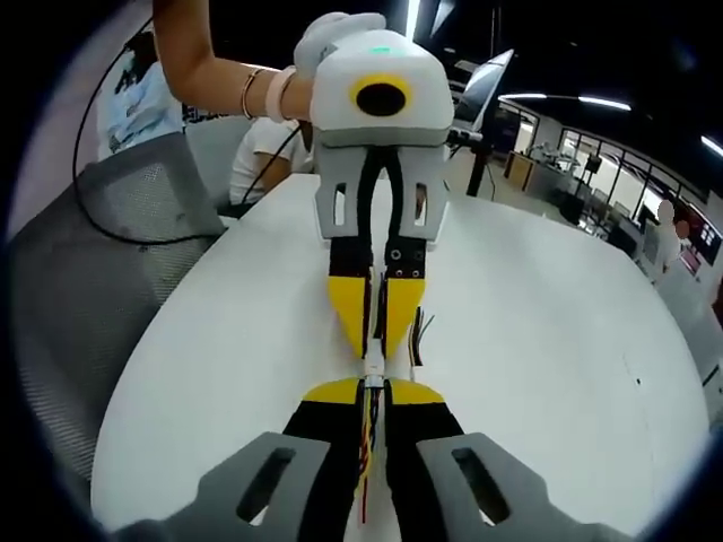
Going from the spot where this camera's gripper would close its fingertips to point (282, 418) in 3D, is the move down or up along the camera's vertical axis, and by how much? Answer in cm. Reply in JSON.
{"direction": "down", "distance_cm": 4.1}

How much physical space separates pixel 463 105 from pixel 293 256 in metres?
0.655

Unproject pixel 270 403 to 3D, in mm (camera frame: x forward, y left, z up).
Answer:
(137, 68, -89)

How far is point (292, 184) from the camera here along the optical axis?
1.502 ft

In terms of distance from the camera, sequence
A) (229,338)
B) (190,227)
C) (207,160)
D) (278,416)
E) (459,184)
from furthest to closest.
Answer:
(459,184) > (207,160) > (190,227) > (229,338) > (278,416)

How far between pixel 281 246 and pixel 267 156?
50.3 centimetres

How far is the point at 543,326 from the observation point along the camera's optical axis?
0.213 m

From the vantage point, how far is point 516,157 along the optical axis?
367.6 centimetres

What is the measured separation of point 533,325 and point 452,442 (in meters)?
0.220

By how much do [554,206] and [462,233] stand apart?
16.285 ft

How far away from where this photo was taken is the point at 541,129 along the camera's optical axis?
3.675 metres

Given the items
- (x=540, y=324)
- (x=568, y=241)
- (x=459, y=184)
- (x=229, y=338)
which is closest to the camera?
(x=229, y=338)

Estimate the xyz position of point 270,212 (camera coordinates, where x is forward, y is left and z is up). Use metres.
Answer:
(0.348, 0.157, 0.099)

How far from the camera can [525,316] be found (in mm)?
225

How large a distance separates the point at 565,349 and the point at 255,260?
0.371 m

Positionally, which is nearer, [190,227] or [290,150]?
[190,227]

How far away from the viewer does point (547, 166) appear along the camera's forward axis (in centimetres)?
325.4

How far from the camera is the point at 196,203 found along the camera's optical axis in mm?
253

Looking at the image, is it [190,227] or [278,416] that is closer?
[278,416]

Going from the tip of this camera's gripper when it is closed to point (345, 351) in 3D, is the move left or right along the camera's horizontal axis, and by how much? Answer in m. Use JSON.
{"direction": "left", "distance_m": 0.030}

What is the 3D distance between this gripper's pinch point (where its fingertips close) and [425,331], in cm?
8.4

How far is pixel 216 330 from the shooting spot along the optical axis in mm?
174

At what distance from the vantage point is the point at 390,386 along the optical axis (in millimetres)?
104

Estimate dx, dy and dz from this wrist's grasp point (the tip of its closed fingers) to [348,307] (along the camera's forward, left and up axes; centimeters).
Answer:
(1.6, 2.4, 3.5)

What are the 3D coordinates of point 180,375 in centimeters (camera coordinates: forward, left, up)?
(13.3, 15.2, -8.1)

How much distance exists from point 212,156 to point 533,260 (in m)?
0.937

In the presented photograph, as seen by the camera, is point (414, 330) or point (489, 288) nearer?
point (414, 330)
